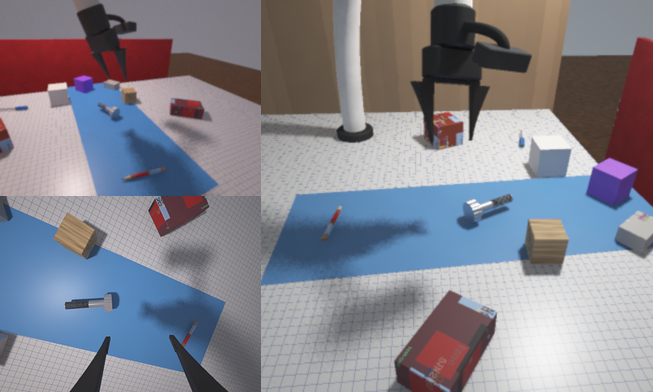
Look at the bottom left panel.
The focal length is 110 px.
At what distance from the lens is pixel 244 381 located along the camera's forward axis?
38.0 centimetres

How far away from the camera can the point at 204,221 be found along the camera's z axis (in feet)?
0.956

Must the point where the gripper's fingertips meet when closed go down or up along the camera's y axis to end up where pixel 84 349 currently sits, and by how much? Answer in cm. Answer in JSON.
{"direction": "down", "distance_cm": 8.2}

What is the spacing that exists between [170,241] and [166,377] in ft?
1.187

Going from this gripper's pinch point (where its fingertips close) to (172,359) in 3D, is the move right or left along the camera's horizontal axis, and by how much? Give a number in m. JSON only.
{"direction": "right", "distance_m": 0.104}

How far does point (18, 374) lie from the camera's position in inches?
9.46

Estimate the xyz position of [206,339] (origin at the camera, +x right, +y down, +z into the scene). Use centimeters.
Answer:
(22.0, 13.2, 33.0)

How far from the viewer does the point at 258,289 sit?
35.1 cm

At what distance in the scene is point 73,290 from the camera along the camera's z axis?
0.245 metres

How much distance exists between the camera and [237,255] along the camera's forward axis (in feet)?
1.060

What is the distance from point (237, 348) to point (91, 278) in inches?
19.13

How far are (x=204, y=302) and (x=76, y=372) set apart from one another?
1.221 feet

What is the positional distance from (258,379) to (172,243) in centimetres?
55.1

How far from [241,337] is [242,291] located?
148 mm

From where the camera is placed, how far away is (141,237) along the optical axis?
263mm

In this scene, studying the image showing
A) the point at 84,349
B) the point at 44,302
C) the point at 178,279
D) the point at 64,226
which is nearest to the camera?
the point at 64,226

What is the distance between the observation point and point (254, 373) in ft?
1.267

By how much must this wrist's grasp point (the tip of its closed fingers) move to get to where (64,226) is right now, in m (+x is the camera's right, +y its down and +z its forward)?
(-0.119, -0.157, 0.063)

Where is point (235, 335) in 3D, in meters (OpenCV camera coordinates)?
(0.326, 0.129, 0.352)

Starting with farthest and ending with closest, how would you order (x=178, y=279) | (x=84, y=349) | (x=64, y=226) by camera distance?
(x=178, y=279), (x=84, y=349), (x=64, y=226)

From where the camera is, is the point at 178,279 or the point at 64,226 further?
the point at 178,279

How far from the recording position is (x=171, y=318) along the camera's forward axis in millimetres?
300

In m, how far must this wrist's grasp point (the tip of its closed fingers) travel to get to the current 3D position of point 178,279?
0.221

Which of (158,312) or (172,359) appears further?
(172,359)

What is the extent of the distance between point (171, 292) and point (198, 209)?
0.615 ft

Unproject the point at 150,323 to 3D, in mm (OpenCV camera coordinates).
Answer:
(50, 75, 289)
